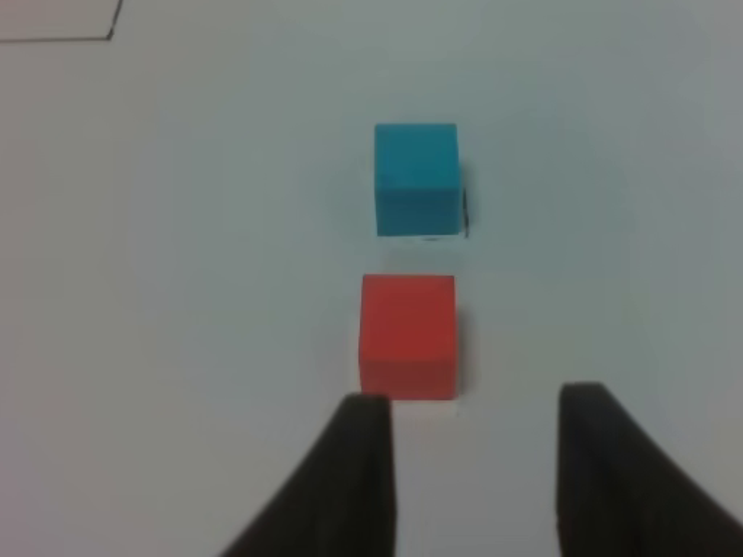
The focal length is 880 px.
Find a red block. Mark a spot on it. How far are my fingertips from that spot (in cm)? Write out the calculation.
Where the fingertips would meet: at (456, 430), depth: about 12.0 cm
Red block: at (408, 350), depth: about 35.9 cm
Ahead = object depth - fingertip depth = 35.9 - 12.0 = 23.9 cm
Right of the fingertips: about -1.5 cm
Down from the fingertips: about 2.7 cm
Total distance = sqrt(ahead^2 + right^2 + down^2) = sqrt(23.9^2 + (-1.5)^2 + 2.7^2) = 24.1 cm
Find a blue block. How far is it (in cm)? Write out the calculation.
Location: (417, 164)
Edge pixels: (418, 125), (418, 234)
Size in the image = 234 - 125 = 109 px
Actual size: about 5.4 cm
Depth = focal length * actual size / size in the image = 880 * 5.4 / 109 = 43.6 cm
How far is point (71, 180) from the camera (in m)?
0.448
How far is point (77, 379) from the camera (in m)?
0.381
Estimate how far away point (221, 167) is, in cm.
45.8
